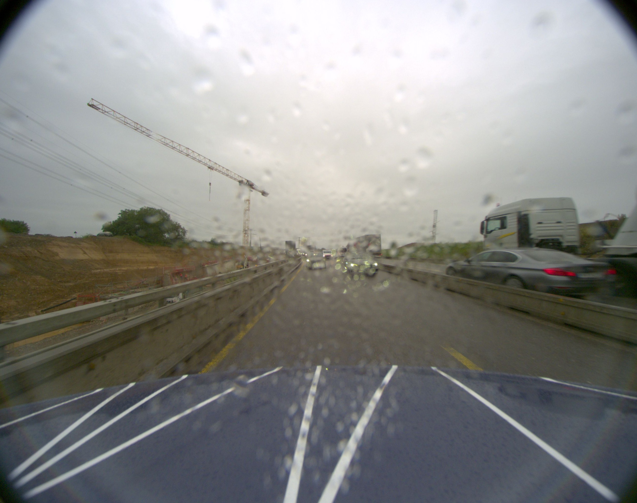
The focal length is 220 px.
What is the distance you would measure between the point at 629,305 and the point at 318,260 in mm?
16250

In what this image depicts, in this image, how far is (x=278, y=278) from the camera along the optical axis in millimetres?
10826

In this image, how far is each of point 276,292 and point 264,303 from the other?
6.47ft

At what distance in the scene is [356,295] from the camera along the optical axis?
8189 mm

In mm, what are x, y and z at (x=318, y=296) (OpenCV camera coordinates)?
(-39, 1563, 8271)

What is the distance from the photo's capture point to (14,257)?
44.3 m

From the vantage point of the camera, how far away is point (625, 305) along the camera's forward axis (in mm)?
4063

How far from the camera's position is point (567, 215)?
7807 millimetres

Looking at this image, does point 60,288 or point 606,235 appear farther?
point 60,288

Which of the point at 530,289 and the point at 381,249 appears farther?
the point at 381,249

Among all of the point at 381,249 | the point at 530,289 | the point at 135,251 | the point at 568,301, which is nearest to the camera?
the point at 568,301

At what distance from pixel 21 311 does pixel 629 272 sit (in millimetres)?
60079

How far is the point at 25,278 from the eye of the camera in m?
40.2

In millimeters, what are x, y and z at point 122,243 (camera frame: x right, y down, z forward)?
(-64601, -3352, 73329)

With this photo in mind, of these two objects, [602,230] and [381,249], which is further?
[381,249]

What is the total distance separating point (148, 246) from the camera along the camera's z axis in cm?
7924

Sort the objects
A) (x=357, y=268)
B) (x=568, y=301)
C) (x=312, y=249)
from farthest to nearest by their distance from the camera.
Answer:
(x=312, y=249)
(x=357, y=268)
(x=568, y=301)

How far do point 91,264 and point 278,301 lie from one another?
249 ft

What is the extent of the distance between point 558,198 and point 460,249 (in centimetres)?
2634

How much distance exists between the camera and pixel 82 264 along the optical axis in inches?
2180

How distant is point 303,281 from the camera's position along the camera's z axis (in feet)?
40.7

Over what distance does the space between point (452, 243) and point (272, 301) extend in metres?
37.8

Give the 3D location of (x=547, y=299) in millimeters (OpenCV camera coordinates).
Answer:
(5538, 1108, 5440)
